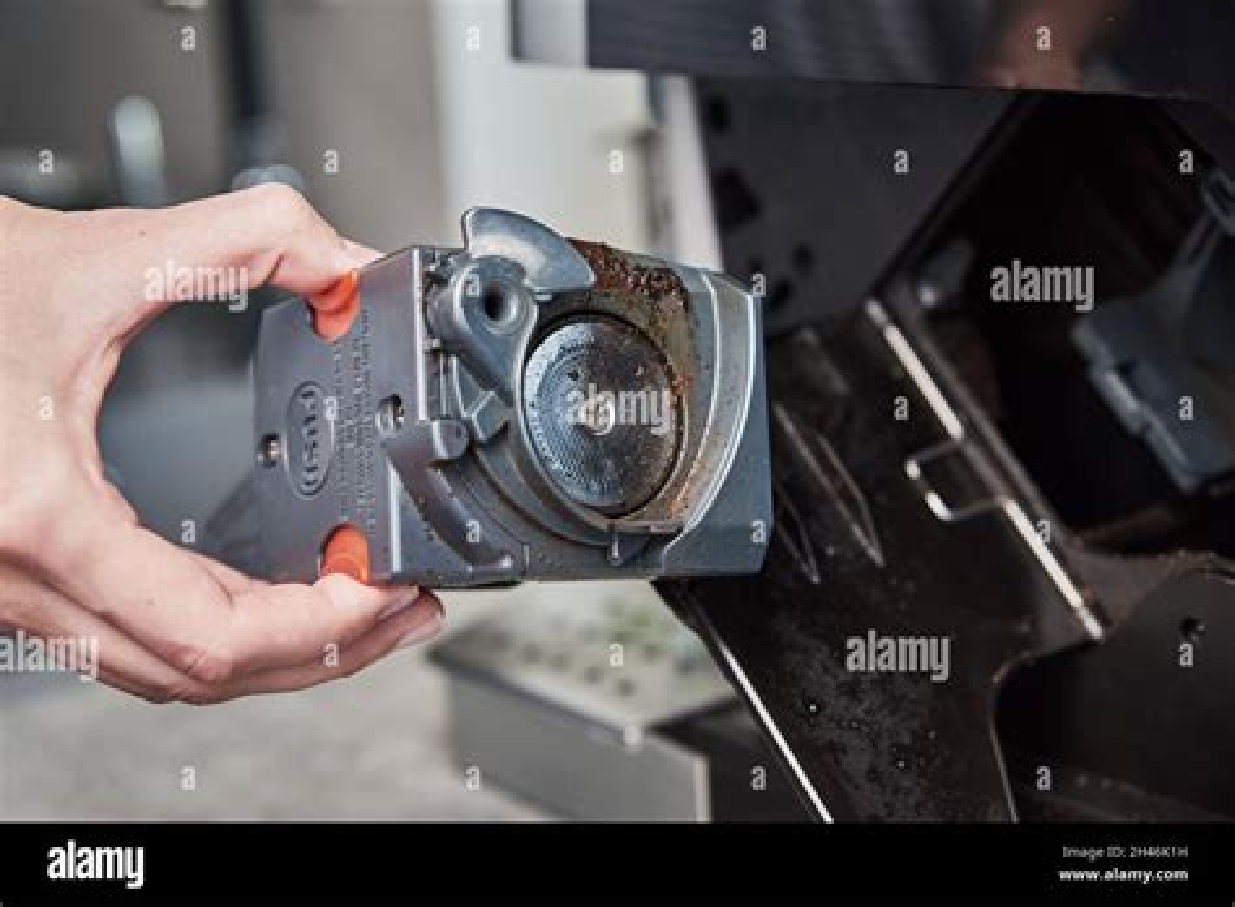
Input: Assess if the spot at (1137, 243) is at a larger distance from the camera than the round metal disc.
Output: yes
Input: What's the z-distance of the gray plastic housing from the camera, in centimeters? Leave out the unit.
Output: 54.6
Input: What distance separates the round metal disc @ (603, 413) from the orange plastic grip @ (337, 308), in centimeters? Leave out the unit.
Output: 6.7
